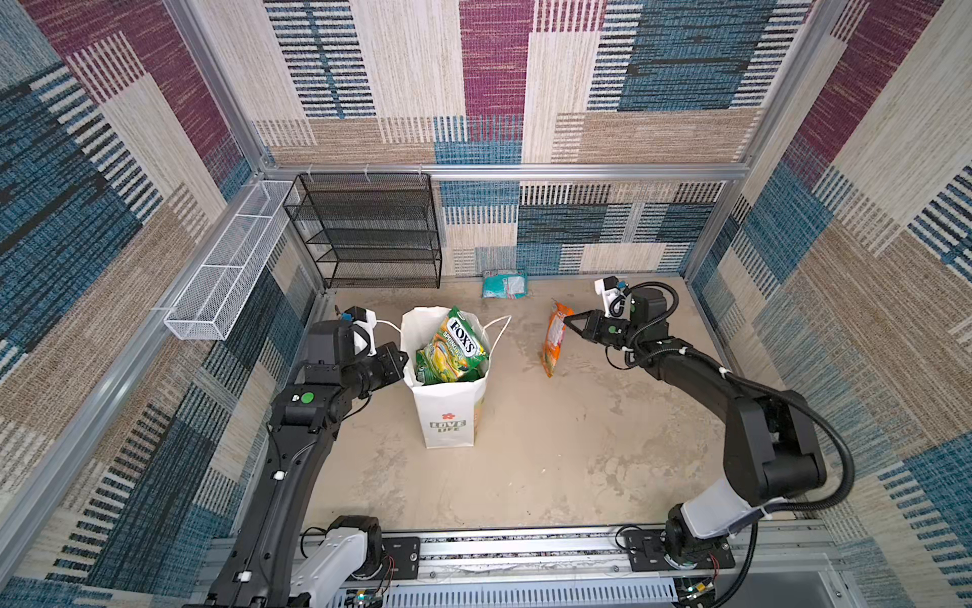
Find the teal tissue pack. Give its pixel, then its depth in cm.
(493, 285), 118.7 cm
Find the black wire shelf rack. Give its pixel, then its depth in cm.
(361, 230), 112.5 cm
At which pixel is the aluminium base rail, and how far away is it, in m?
(812, 572), 0.750 m
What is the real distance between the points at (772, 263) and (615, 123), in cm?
50.0
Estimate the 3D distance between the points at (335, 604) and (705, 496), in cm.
67.5
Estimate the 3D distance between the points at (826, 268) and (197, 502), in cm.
130.6
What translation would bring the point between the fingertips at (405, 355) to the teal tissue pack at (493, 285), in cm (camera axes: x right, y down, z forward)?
17.5, -17.2, 43.8
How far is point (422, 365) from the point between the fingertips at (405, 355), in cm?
11.8
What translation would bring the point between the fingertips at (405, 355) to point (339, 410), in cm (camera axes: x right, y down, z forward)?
-3.4, 4.7, -24.3
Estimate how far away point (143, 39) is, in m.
0.638
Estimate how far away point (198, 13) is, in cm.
72.3
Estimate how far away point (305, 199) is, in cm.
95.5
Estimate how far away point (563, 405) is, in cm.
96.7
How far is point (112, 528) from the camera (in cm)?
56.8
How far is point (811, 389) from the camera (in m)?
0.808
